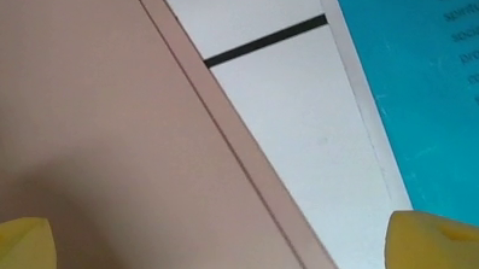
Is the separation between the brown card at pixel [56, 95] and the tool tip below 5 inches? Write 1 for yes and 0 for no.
0
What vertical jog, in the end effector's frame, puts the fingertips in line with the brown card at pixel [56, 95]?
down 2.2 inches
